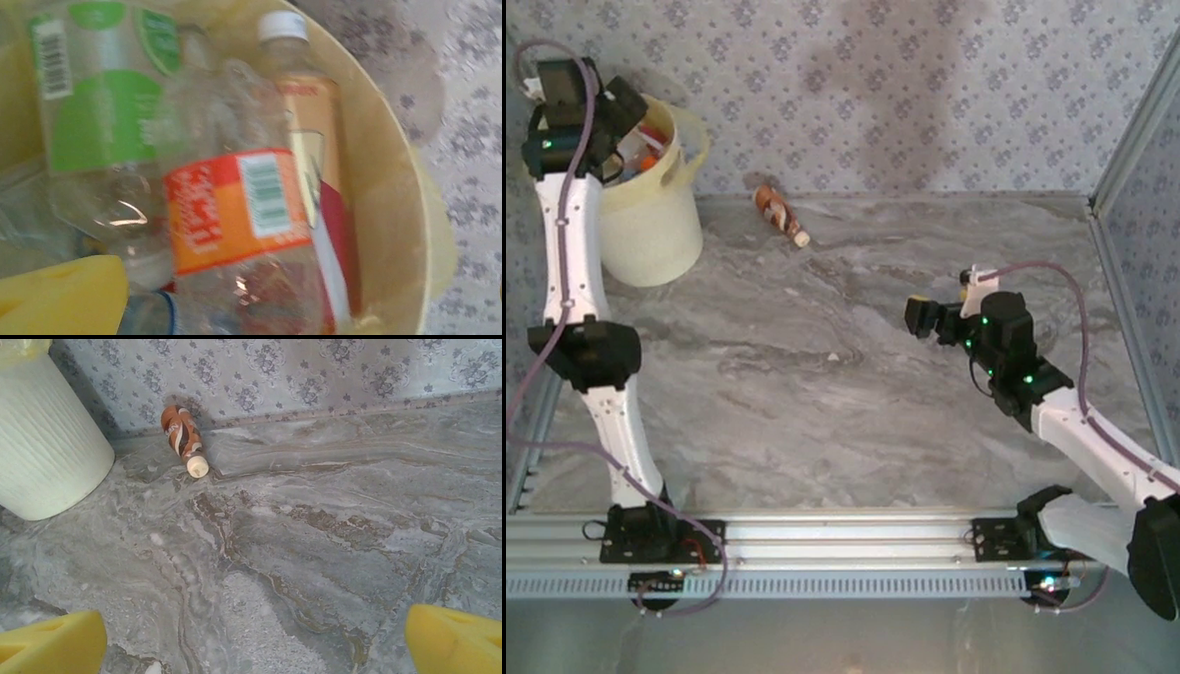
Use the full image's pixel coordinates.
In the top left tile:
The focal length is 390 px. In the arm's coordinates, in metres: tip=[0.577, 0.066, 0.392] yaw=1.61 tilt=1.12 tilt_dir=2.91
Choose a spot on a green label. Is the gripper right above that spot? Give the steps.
Green label: at (96, 93)
Spot straight below the gripper: (223, 319)
Error right in the image ≈ -0.068 m
Error up in the image ≈ 0.087 m
Image right, in the arm's axes = (cos(yaw), sin(yaw)) = (cos(1.61), sin(1.61)) = (-0.039, 0.999)
Image up, in the arm's axes = (-sin(yaw), cos(yaw)) = (-0.999, -0.039)
Move = error right · image right + error up · image up = -0.068 · (-0.039, 0.999) + 0.087 · (-0.999, -0.039) = (-0.084, -0.071) m
Target = tip + move = (0.577, 0.066) + (-0.084, -0.071) = (0.493, -0.005) m
Distance to move = √((-0.084)² + (-0.071)²) = 0.110 m
Lined up (within 0.02 m)? 0.110 ≥ 0.02, so no
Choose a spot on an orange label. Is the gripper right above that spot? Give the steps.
Orange label: at (239, 211)
Spot straight below the gripper: (223, 319)
Error right in the image ≈ -0.004 m
Error up in the image ≈ 0.036 m
Image right, in the arm's axes = (cos(yaw), sin(yaw)) = (cos(1.61), sin(1.61)) = (-0.039, 0.999)
Image up, in the arm's axes = (-sin(yaw), cos(yaw)) = (-0.999, -0.039)
Move = error right · image right + error up · image up = -0.004 · (-0.039, 0.999) + 0.036 · (-0.999, -0.039) = (-0.036, -0.005) m
Target = tip + move = (0.577, 0.066) + (-0.036, -0.005) = (0.541, 0.061) m
Distance to move = √((-0.036)² + (-0.005)²) = 0.036 m
Lined up (within 0.02 m)? 0.036 ≥ 0.02, so no
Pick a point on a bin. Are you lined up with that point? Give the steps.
Bin: at (406, 191)
Spot straight below the gripper: (223, 319)
Error right in the image ≈ 0.101 m
Error up in the image ≈ 0.076 m
Image right, in the arm's axes = (cos(yaw), sin(yaw)) = (cos(1.61), sin(1.61)) = (-0.039, 0.999)
Image up, in the arm's axes = (-sin(yaw), cos(yaw)) = (-0.999, -0.039)
Move = error right · image right + error up · image up = 0.101 · (-0.039, 0.999) + 0.076 · (-0.999, -0.039) = (-0.080, 0.098) m
Target = tip + move = (0.577, 0.066) + (-0.080, 0.098) = (0.497, 0.164) m
Distance to move = √((-0.080)² + 0.098²) = 0.127 m
Lined up (within 0.02 m)? 0.127 ≥ 0.02, so no
